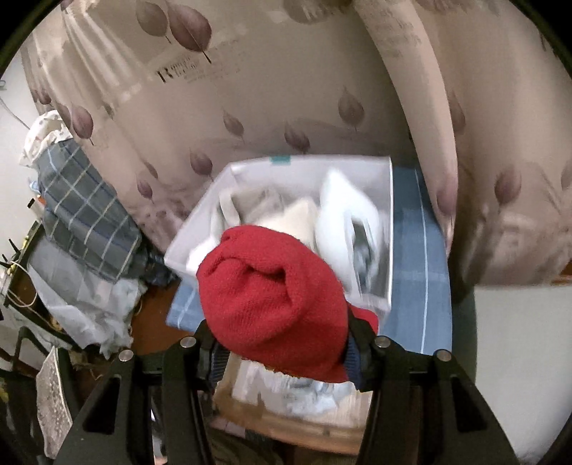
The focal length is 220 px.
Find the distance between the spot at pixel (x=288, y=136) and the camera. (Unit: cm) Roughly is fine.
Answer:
About 48 cm.
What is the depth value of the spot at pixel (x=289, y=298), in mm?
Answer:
About 71 mm.
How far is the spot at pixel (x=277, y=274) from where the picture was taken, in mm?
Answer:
About 74 mm.
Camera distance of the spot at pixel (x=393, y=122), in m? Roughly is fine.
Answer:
About 0.35 m.
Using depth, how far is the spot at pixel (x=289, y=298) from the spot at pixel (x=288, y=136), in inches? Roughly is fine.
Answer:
About 19 in.
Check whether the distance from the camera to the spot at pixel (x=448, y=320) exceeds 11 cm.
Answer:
Yes.
